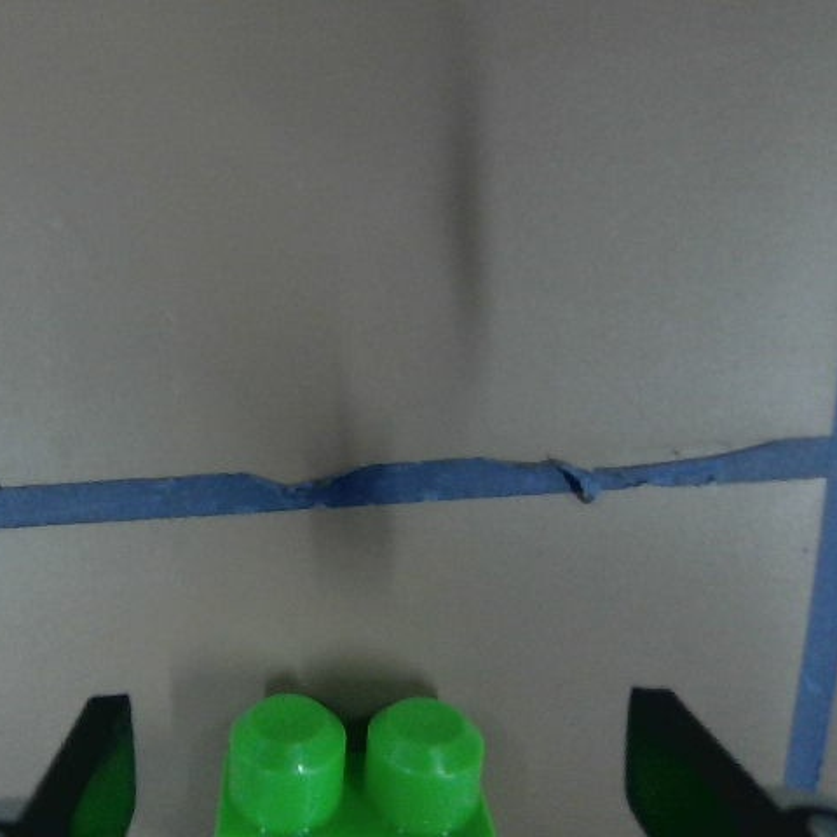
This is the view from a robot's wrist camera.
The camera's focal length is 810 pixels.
Input: Compared with the jaws, is the green block on the left or the right?
Output: left
Input: how far is the green block off the gripper line vertically in the hand cam
Output: 2.1 centimetres down
Input: From the tips of the fingers, how far forward along the approach axis is the green block?
Output: 1.3 centimetres
